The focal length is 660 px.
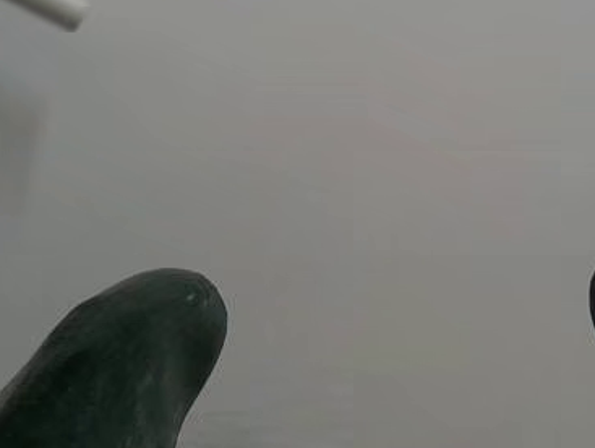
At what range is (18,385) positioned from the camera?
0.068 meters

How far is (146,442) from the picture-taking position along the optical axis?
0.245 feet

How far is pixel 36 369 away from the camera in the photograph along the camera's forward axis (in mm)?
70

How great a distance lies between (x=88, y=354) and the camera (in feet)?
0.233

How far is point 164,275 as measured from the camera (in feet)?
0.306

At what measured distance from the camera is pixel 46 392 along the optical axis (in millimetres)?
66

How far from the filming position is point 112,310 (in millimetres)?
79
